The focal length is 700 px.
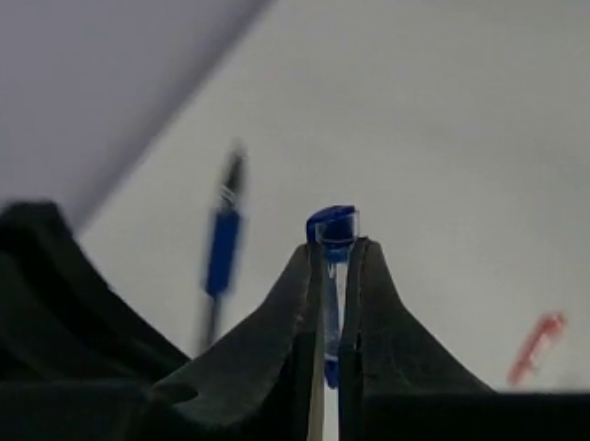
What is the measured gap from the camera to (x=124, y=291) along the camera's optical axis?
62.6 centimetres

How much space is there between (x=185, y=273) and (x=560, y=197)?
1.020ft

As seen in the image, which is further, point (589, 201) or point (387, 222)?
point (387, 222)

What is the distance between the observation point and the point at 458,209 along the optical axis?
49.2cm

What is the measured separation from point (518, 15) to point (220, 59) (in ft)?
1.045

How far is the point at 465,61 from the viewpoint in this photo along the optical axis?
55.2 cm

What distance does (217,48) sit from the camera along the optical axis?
72.8 centimetres

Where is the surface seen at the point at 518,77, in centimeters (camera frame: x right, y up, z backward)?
(17.1, 11.0, -51.8)

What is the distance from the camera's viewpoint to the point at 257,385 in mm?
80

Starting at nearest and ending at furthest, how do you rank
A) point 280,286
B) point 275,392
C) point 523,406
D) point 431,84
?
point 523,406 < point 275,392 < point 280,286 < point 431,84

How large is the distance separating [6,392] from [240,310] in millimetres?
519

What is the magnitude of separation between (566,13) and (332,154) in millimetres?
219

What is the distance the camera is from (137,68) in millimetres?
686

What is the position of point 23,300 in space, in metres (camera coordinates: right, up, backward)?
(-0.086, -0.025, -0.235)

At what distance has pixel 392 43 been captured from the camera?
0.604 m

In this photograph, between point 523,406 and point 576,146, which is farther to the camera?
point 576,146

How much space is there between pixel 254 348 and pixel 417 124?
0.474 meters

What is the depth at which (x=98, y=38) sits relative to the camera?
650 millimetres

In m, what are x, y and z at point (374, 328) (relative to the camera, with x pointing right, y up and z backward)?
(0.011, -0.015, -0.097)

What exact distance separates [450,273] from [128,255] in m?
0.308

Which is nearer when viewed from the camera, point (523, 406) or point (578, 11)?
point (523, 406)

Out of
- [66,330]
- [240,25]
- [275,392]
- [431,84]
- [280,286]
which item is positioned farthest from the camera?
[240,25]

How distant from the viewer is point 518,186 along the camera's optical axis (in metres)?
0.475
